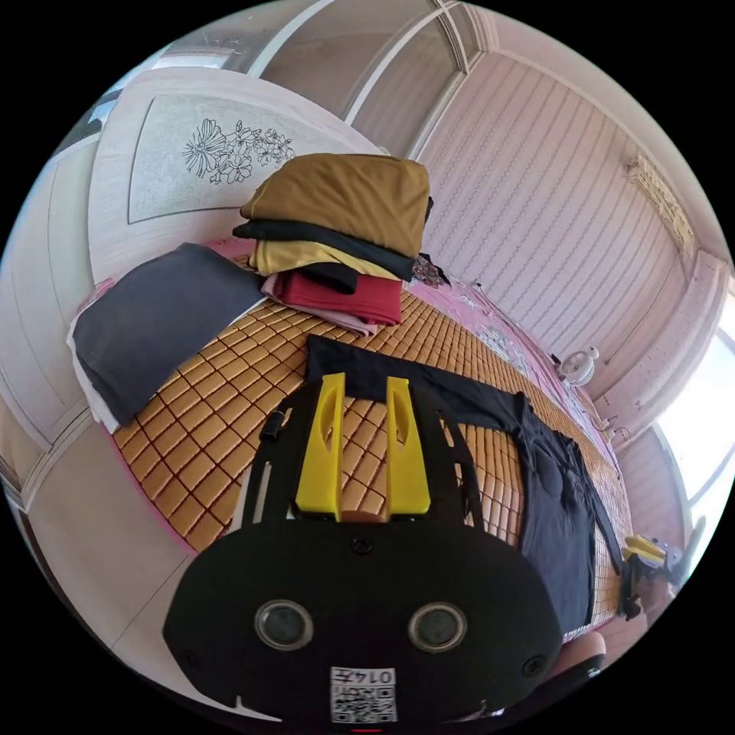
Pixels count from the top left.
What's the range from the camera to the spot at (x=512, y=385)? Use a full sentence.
Seen from the camera, the spot at (x=512, y=385) lies at a depth of 72.4 cm.

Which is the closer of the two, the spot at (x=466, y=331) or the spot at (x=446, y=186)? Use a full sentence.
When the spot at (x=466, y=331) and the spot at (x=446, y=186) are compared by distance to the camera, the closer is the spot at (x=466, y=331).

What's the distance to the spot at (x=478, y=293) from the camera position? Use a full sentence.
Measured from the camera, the spot at (x=478, y=293) is 168.5 cm away.

